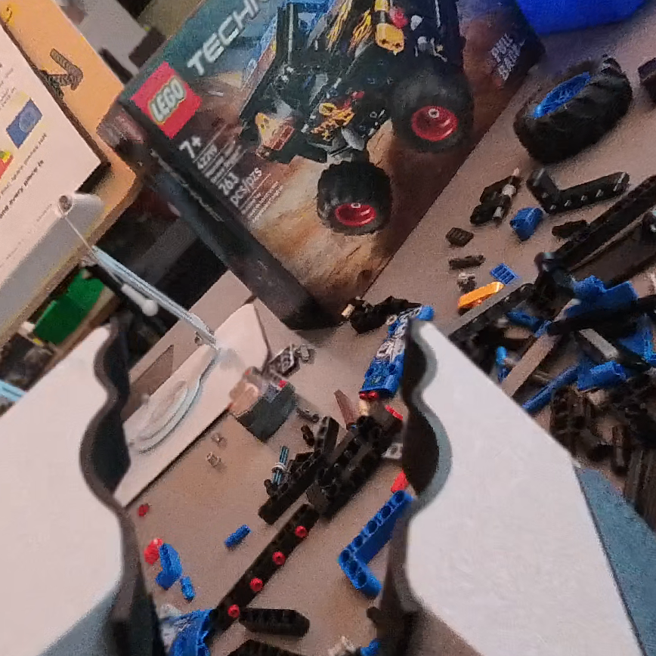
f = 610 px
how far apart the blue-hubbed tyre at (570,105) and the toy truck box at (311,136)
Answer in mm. Approximately 145 millimeters.
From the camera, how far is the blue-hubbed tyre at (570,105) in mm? Approximately 340 millimeters.
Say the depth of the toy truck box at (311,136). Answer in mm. Approximately 395 millimeters.
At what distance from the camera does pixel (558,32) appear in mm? Approximately 496 millimeters.
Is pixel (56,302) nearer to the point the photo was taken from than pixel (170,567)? No.
